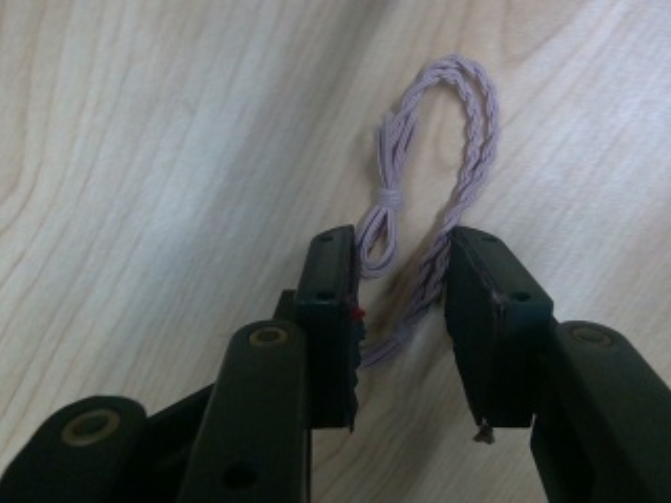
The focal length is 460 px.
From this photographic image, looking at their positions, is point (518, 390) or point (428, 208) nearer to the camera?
point (518, 390)

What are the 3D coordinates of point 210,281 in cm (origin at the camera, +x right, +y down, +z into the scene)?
(-3.1, 0.8, 11.5)

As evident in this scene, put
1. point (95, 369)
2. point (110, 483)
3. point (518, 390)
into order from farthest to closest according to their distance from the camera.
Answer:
point (95, 369), point (518, 390), point (110, 483)

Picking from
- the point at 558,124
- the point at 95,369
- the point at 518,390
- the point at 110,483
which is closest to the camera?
the point at 110,483

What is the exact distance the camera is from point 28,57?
116 millimetres

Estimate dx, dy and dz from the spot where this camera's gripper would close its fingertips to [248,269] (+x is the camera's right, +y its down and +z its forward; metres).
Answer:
(-0.037, -0.003, 0.000)

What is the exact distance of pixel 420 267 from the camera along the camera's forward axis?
107 mm

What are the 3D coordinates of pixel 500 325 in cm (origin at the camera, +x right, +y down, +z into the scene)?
(2.5, 1.1, 6.9)

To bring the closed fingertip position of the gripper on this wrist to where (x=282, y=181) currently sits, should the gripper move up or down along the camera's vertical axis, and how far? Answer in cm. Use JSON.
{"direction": "up", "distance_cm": 2.4}

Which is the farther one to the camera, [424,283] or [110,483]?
[424,283]

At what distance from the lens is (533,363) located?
0.231ft

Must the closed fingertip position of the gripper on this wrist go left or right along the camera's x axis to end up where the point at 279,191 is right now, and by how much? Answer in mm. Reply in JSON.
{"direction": "left", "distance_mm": 29}

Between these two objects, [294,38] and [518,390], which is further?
[294,38]

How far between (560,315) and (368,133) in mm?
63

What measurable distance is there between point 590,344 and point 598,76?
6.6 centimetres

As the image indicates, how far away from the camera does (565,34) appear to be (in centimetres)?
9.8

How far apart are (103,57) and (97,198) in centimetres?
3.4

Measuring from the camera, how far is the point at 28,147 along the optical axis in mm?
119

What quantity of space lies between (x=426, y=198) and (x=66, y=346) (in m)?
0.100

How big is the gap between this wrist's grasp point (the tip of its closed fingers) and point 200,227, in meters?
0.051

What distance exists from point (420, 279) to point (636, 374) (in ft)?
0.175

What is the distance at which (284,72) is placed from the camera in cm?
10.8

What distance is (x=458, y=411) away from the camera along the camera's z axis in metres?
0.110

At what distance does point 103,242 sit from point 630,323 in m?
0.130

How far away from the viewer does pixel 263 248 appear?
0.112 meters

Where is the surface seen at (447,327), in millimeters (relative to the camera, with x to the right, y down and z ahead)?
(27, 18, 107)

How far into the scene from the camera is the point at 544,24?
9.9cm
